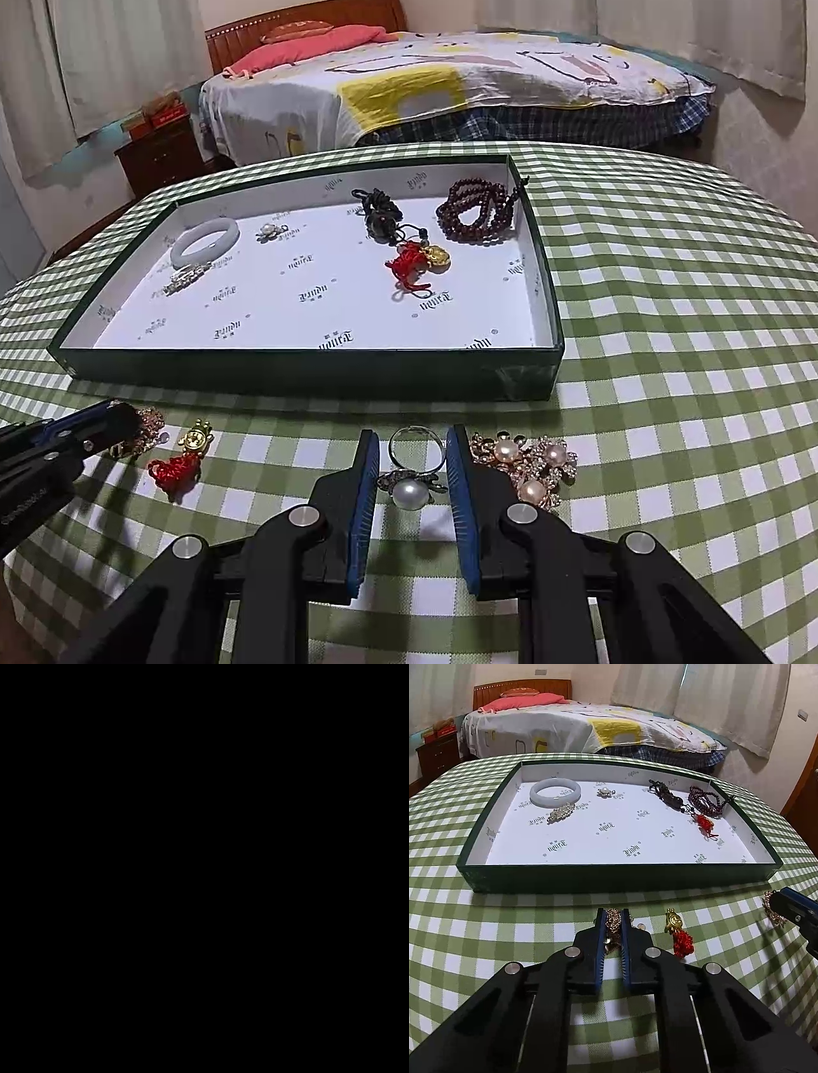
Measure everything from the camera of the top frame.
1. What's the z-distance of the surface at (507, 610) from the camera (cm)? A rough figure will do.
Depth: 11 centimeters.
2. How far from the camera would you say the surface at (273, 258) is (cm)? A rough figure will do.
The surface at (273, 258) sits about 28 centimeters away.
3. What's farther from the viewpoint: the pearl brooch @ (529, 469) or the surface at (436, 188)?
The surface at (436, 188), I'd say.
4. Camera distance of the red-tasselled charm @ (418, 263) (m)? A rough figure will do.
0.24 meters from the camera.
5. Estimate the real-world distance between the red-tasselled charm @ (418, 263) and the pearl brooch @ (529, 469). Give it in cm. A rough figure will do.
Roughly 14 centimeters.
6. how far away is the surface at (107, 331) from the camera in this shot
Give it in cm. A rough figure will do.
Depth: 25 centimeters.
